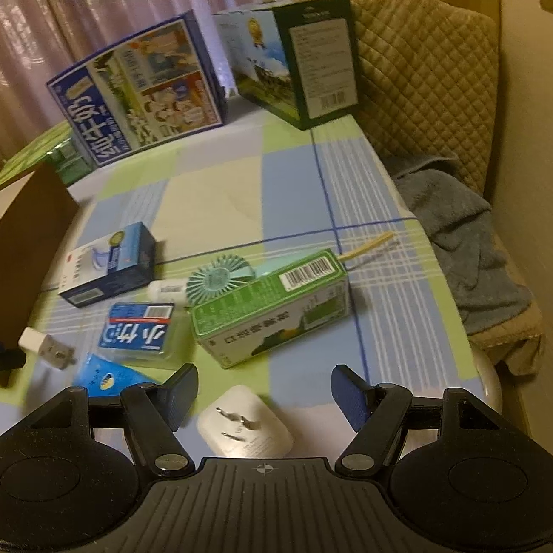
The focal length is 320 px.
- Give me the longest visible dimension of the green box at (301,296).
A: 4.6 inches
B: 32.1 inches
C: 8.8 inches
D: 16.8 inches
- A
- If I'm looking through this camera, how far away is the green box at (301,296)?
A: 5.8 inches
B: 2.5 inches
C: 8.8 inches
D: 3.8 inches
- C
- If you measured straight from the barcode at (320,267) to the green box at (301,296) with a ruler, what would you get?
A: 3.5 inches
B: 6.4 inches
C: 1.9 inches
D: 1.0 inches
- D
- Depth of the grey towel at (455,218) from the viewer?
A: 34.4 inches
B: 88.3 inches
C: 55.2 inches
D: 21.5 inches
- D
